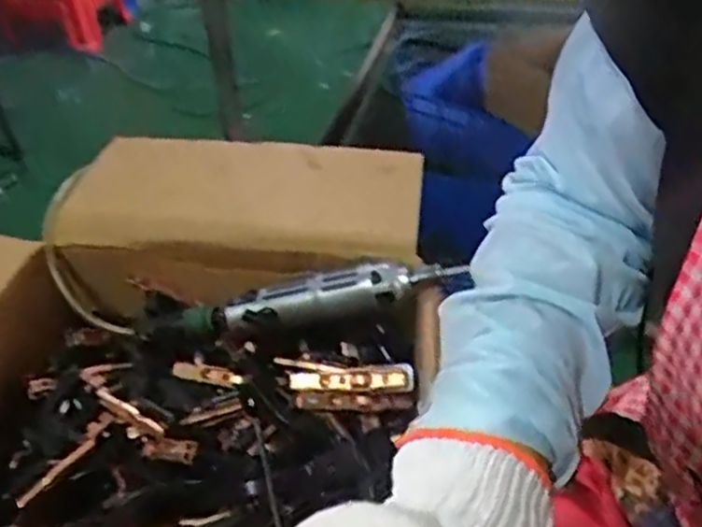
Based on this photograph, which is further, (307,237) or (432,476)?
(307,237)

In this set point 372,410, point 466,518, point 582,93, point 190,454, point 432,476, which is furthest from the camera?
point 372,410

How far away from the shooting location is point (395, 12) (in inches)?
85.93

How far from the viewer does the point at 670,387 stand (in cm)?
28.9

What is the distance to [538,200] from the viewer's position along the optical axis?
1.136 ft

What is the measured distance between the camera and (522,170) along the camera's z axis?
14.43 inches

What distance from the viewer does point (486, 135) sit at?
1.684 meters

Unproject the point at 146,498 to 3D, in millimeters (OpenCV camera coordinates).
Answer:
(-151, 172, 537)

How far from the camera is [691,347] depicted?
0.262m

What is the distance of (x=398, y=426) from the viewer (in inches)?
23.04

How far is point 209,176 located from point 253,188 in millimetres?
48

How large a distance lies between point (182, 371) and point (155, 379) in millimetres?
23

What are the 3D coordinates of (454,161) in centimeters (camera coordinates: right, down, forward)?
(23.0, -22.8, 162.9)

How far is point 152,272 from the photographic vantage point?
0.665 m

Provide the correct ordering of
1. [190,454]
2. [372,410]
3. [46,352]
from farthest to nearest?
[46,352]
[372,410]
[190,454]

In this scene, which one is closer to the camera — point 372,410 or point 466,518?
point 466,518

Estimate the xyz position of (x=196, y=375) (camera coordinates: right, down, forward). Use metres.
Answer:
(-0.132, 0.096, 0.627)

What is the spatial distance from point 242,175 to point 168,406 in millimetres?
259

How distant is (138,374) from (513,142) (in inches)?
51.12

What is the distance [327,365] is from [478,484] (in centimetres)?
38.1

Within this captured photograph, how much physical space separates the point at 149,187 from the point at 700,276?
539 mm

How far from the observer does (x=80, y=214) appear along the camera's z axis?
0.672 metres

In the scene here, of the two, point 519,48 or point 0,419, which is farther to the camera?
point 519,48
